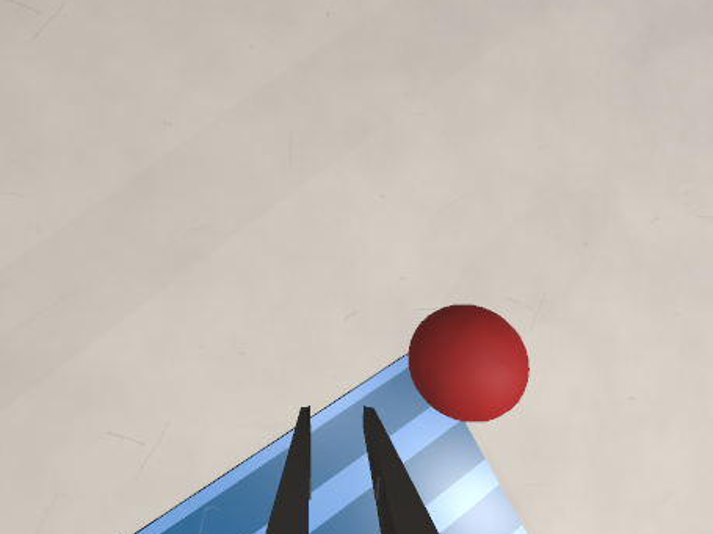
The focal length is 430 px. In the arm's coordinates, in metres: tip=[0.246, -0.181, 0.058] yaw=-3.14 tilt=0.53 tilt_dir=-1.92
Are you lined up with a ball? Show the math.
Ball: pixel (469, 364)
Going straight down, the gripper lands at: (276, 364)
Offset right in the picture ≈ 0.091 m
Offset up in the picture ≈ 0.006 m
Picture right, in the arm's axes = (cos(yaw), sin(yaw)) = (cos(-3.14), sin(-3.14)) = (-1.000, -0.002)
Picture up, in the arm's axes = (-sin(yaw), cos(yaw)) = (0.002, -1.000)
Move = offset right × picture right + offset up × picture up = 0.091 × (-1.000, -0.002) + 0.006 × (0.002, -1.000) = (-0.091, -0.006) m
New position = tip + move = (0.246, -0.181) + (-0.091, -0.006) = (0.155, -0.187) m
Distance to move = √((-0.091)² + (-0.006)²) = 0.091 m
Lined up (within 0.02 m)? 0.091 ≥ 0.02, so no
